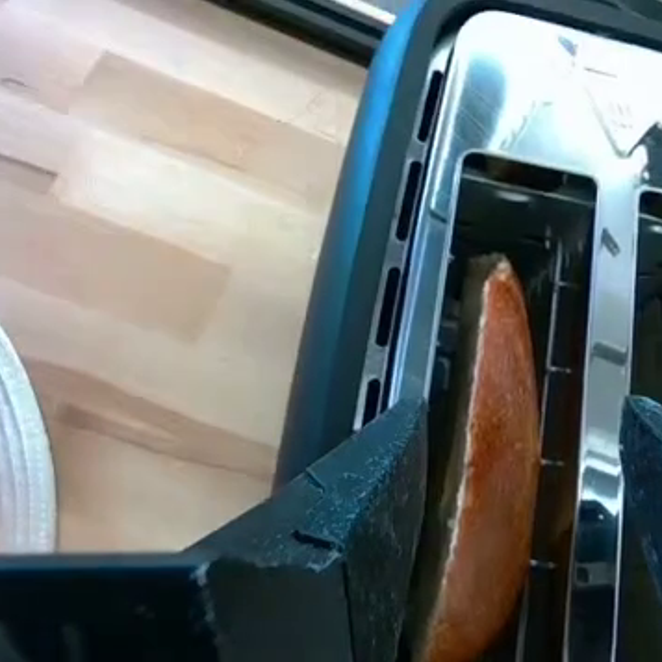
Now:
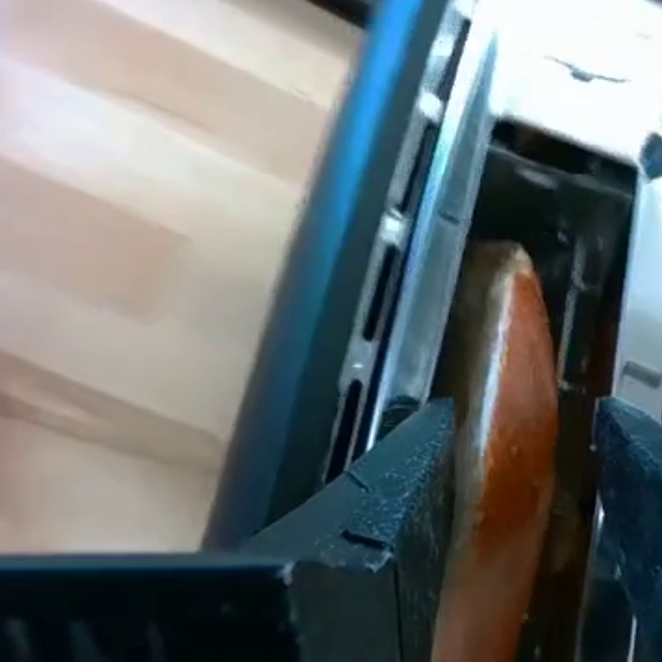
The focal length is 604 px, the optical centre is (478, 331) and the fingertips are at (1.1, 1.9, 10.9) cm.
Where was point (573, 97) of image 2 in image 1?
[536, 126]
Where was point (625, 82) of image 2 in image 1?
[582, 107]
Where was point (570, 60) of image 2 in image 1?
[532, 95]
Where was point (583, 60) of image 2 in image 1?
[543, 93]
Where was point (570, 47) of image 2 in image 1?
[533, 85]
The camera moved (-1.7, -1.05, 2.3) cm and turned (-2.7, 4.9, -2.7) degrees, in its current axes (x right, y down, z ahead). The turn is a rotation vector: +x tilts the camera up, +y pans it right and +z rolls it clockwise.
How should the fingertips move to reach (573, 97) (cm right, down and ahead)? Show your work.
Match in image 1: (536, 126)
Lens distortion: small
With the camera's turn undone = (536, 126) rotated by (2.7, -4.9, 2.7) degrees = (495, 97)
Shift in x = 495 − 573 = -78 px
Pixels from centre = 495 − 478 = 17 px
Depth = (focal length × move right − pixels from centre × move ahead) ÷ shift = (604 × (-1.7) − 17 × 2.3) ÷ (-78) = (-1026.8 − 39.1) ÷ (-78) = -1065.9 ÷ (-78) = 13.7 cm
Right of the camera = (x − centre x) × depth ÷ focal length = (573 − 478) × 13.7 ÷ 604 = 2.2 cm
Down from the camera = (y − centre y) × depth ÷ focal length = (97 − 331) × 13.7 ÷ 604 = -5.3 cm
Offset = (right, down, depth) − fingertips = (2.2, -5.3, 13.7) − (1.1, 1.9, 10.9) = (1.1, -7.2, 2.8) cm
Between the fingers? no
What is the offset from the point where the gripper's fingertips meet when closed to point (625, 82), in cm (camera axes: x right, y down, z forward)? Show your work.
Match in image 1: (582, 107)
Lens distortion: small
With the camera's turn undone = (582, 107) rotated by (2.7, -4.9, 2.7) degrees = (542, 81)
Shift in x = 542 − 625 = -83 px
Pixels from centre = 542 − 478 = 64 px
Depth = (focal length × move right − pixels from centre × move ahead) ÷ shift = (604 × (-1.7) − 64 × 2.3) ÷ (-83) = (-1026.8 − 147.2) ÷ (-83) = -1174 ÷ (-83) = 14.1 cm
Right of the camera = (x − centre x) × depth ÷ focal length = (625 − 478) × 14.1 ÷ 604 = 3.4 cm
Down from the camera = (y − centre y) × depth ÷ focal length = (82 − 331) × 14.1 ÷ 604 = -5.8 cm
Offset = (right, down, depth) − fingertips = (3.4, -5.8, 14.1) − (1.1, 1.9, 10.9) = (2.3, -7.7, 3.2) cm
Between the fingers? no
